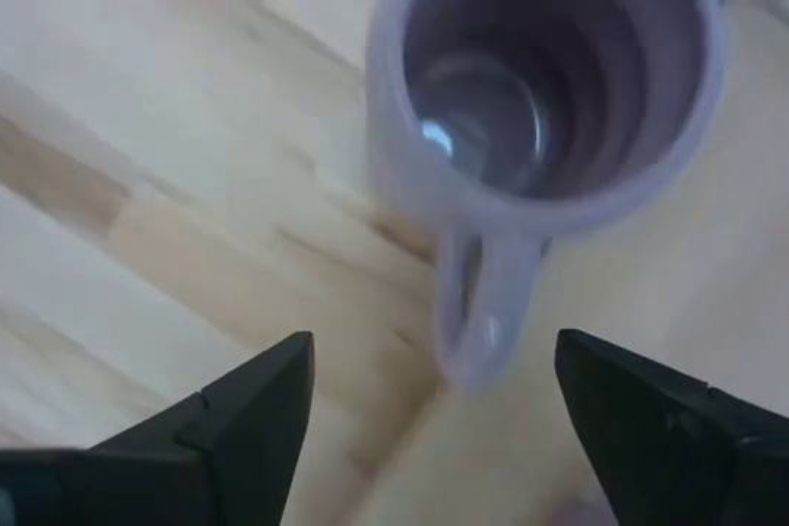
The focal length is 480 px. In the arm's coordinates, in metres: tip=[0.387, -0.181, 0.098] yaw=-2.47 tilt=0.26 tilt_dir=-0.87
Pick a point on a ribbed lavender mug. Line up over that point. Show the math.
Ribbed lavender mug: pixel (542, 100)
Going straight down, the gripper lands at: (414, 283)
Gap right in the image ≈ 0.051 m
Gap up in the image ≈ 0.078 m
Image right, in the arm's axes = (cos(yaw), sin(yaw)) = (cos(-2.47), sin(-2.47)) = (-0.783, -0.622)
Image up, in the arm's axes = (-sin(yaw), cos(yaw)) = (0.622, -0.783)
Move = gap right × image right + gap up × image up = 0.051 × (-0.783, -0.622) + 0.078 × (0.622, -0.783) = (0.009, -0.093) m
Goal = tip + move = (0.387, -0.181) + (0.009, -0.093) = (0.396, -0.274) m
Distance to move = √(0.009² + (-0.093)²) = 0.093 m
Lined up before the move (within 0.02 m)? 0.093 ≥ 0.02, so no
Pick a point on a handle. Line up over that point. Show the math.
Handle: pixel (510, 269)
Going straight down, the gripper lands at: (414, 283)
Gap right in the image ≈ 0.021 m
Gap up in the image ≈ 0.017 m
Image right, in the arm's axes = (cos(yaw), sin(yaw)) = (cos(-2.47), sin(-2.47)) = (-0.783, -0.622)
Image up, in the arm's axes = (-sin(yaw), cos(yaw)) = (0.622, -0.783)
Move = gap right × image right + gap up × image up = 0.021 × (-0.783, -0.622) + 0.017 × (0.622, -0.783) = (-0.006, -0.026) m
Goal = tip + move = (0.387, -0.181) + (-0.006, -0.026) = (0.381, -0.207) m
Distance to move = √((-0.006)² + (-0.026)²) = 0.027 m
Lined up before the move (within 0.02 m)? 0.027 ≥ 0.02, so no
